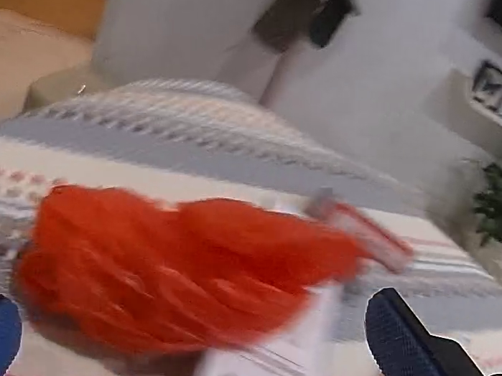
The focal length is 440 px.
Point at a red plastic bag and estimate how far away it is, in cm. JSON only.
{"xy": [152, 278], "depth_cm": 16.1}
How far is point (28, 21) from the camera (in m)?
2.049
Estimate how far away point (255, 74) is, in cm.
174.5
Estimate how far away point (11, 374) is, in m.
0.178
